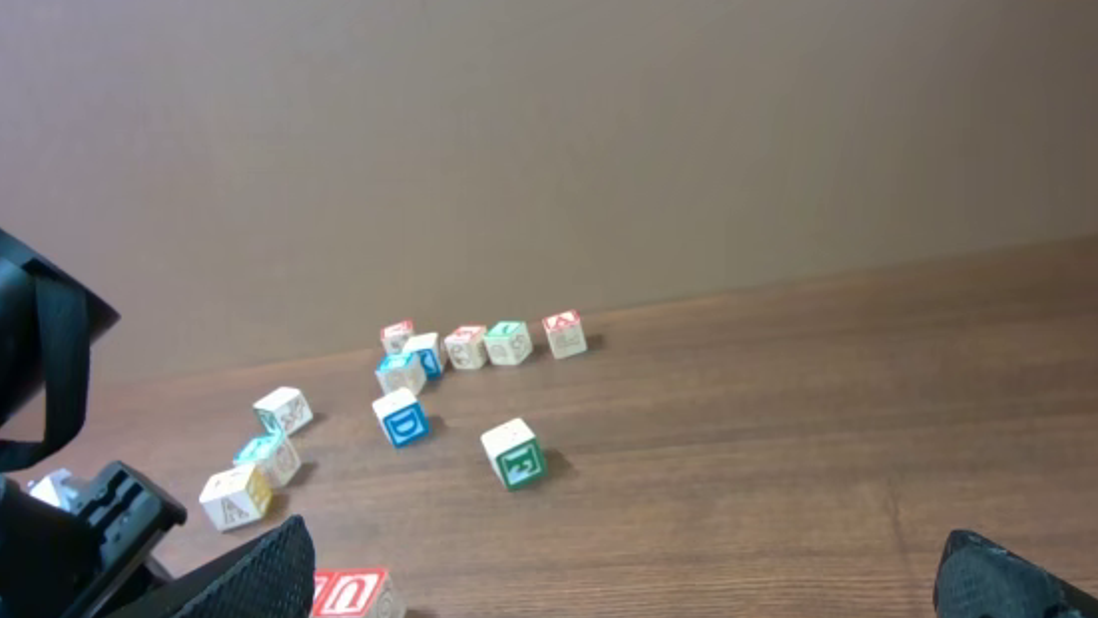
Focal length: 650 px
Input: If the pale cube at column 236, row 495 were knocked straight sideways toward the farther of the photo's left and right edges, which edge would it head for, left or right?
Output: right
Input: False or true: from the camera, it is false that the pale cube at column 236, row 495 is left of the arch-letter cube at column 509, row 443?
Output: false
